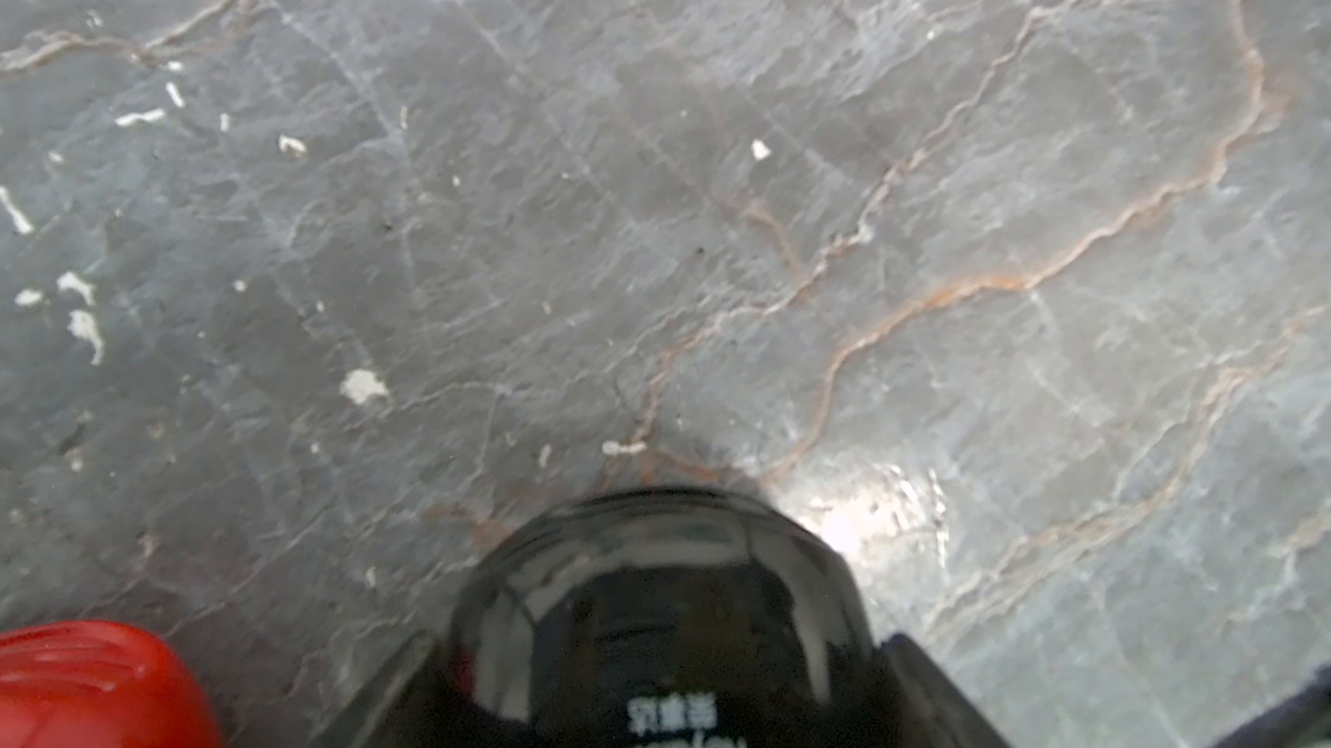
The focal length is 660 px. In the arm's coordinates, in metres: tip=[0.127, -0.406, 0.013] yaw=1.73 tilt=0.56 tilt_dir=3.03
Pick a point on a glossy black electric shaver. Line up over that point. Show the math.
Glossy black electric shaver: pixel (660, 665)
Spot straight below the gripper: (662, 654)
Error right in the image ≈ -0.004 m
Error up in the image ≈ 0.010 m
Image right, in the arm's axes = (cos(yaw), sin(yaw)) = (cos(1.73), sin(1.73)) = (-0.159, 0.987)
Image up, in the arm's axes = (-sin(yaw), cos(yaw)) = (-0.987, -0.159)
Move = error right × image right + error up × image up = -0.004 × (-0.159, 0.987) + 0.010 × (-0.987, -0.159) = (-0.009, -0.006) m
Target = tip + move = (0.127, -0.406) + (-0.009, -0.006) = (0.118, -0.412) m
Length of the move = √((-0.009)² + (-0.006)²) = 0.011 m
Lined up to begin with (within 0.02 m)? 0.011 < 0.02, so yes
